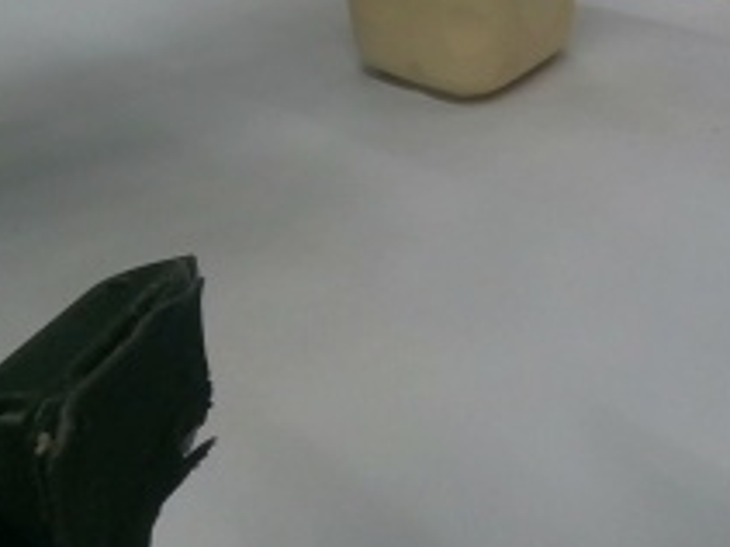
- The spot at (53, 493) vs the spot at (652, 462): is the first one nearer the camera? Yes or no?
- yes
- What is the depth value of the spot at (593, 185)? (Unit: m) A rough figure will do.
- ~0.26 m
- Ranking the spot at (489, 50) and the spot at (337, 507) by distance from the camera, which comes out farther?
- the spot at (489, 50)
- depth of the spot at (686, 46)
(Unit: m) A rough figure will do.
- ~0.34 m
- How far is the spot at (243, 143) from where the picture was taken? (Unit: m) A rough figure will do.
- ~0.31 m
